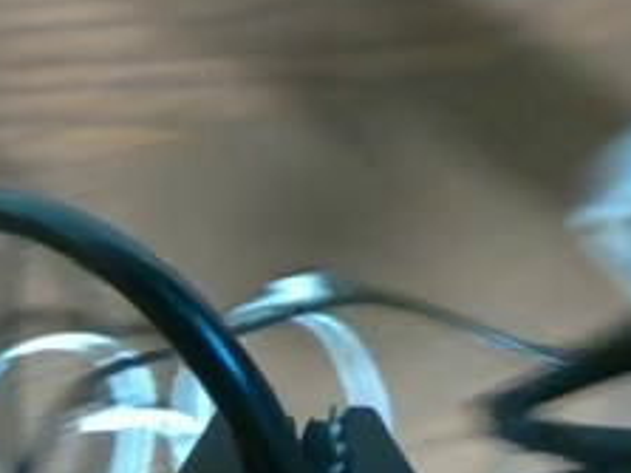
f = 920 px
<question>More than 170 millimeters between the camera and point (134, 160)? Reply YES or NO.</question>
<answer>YES</answer>
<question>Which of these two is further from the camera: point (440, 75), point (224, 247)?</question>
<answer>point (440, 75)</answer>
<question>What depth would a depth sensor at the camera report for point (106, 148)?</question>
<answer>399 millimeters</answer>
